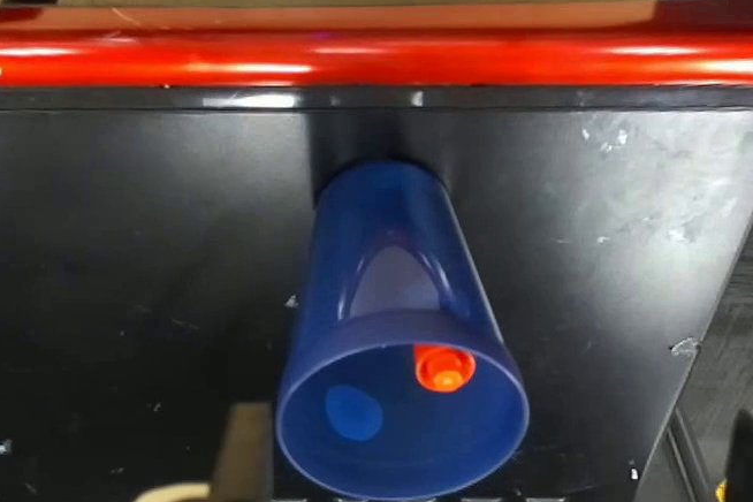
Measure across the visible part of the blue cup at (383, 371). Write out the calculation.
True size: about 12.2 cm
Edge pixels: (317, 209), (434, 495)
Size in pixels = sqrt((434 - 317)^2 + (495 - 209)^2) = 309 px
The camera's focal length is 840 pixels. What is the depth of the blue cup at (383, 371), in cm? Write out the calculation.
Depth = focal length * true size / size in pixels = 840 * 12.2 / 309 = 33.2 cm
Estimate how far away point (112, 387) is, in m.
0.444
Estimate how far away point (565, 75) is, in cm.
32.6
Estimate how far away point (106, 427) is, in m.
0.468
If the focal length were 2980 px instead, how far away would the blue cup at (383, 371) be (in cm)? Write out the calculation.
Depth = focal length * true size / size in pixels = 2980 * 12.2 / 309 = 117.7 cm
